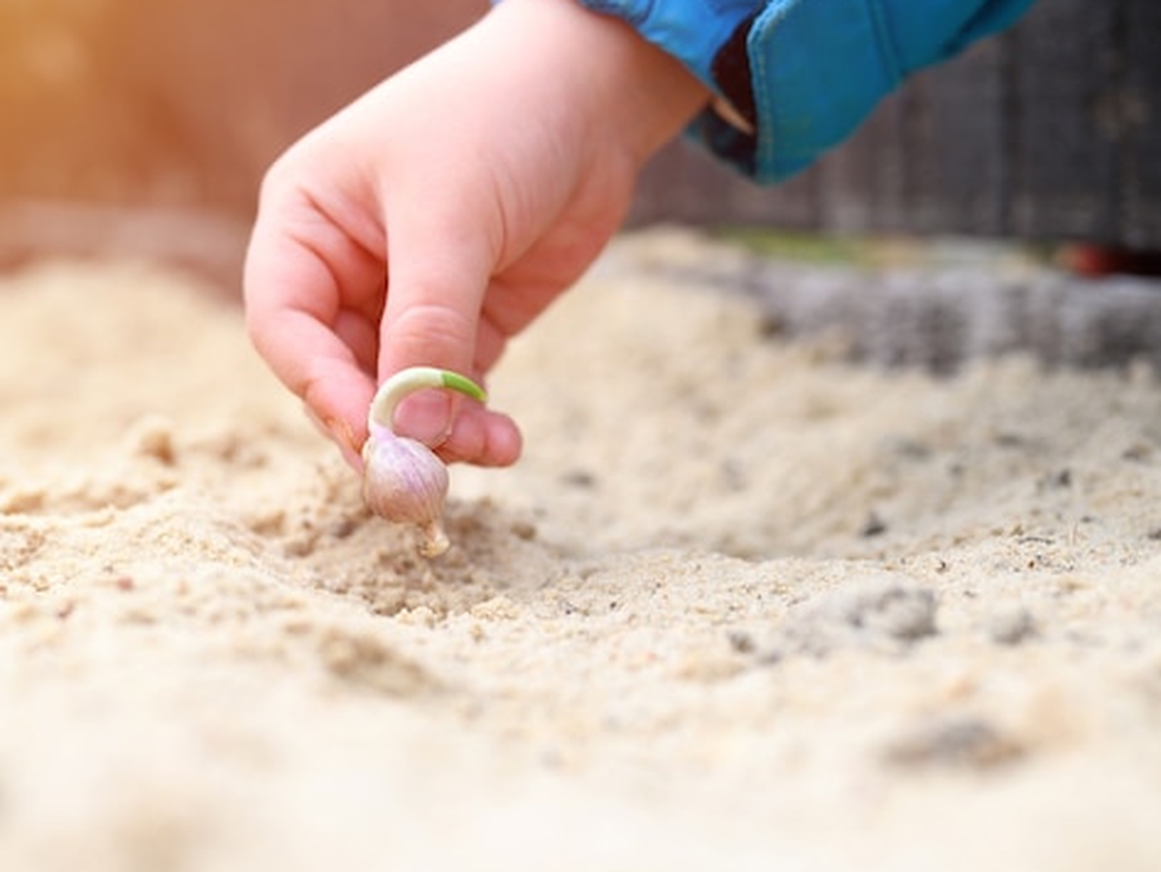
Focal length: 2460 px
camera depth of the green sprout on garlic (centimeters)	50.9
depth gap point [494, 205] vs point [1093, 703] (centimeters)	14.4
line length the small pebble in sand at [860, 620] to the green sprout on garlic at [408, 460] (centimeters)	10.6
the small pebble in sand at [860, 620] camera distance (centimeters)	44.9
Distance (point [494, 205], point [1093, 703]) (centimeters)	19.6
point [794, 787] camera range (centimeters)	39.5
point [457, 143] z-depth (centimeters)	54.4
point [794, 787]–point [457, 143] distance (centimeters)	20.0
